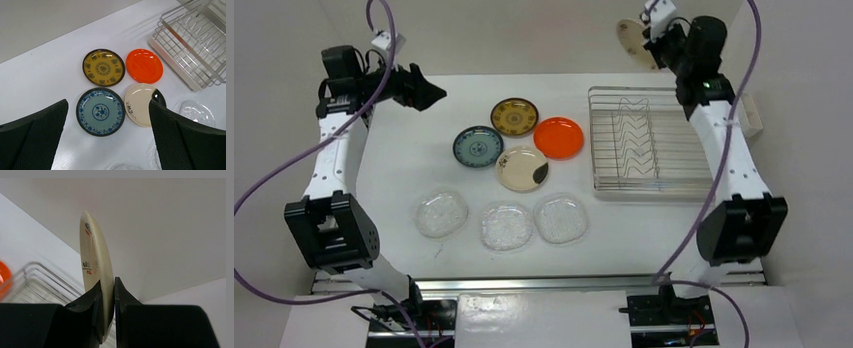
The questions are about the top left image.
Is the teal patterned plate @ (101, 111) further left than the gripper is? (Y/N)
=> Y.
Is the orange plate @ (144, 66) further left than the gripper is? (Y/N)
=> N.
Is the brown-and-gold plate @ (103, 67) further left than the gripper is? (Y/N)
=> Y.
How far is it, along the gripper's heading, from the fingertips to the orange plate @ (144, 66)? Roughly is fine.
=> 32 cm.
